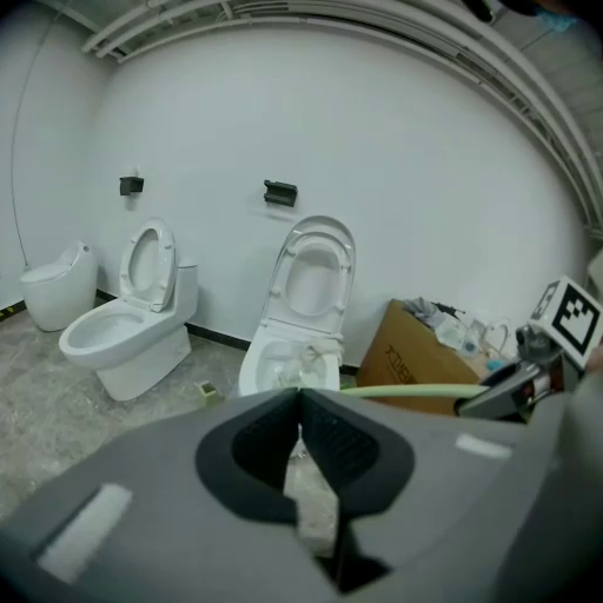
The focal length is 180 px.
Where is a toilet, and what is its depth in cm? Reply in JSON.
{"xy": [297, 344], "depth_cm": 77.6}
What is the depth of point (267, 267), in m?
1.045
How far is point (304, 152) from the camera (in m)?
0.820
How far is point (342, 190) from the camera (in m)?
0.875
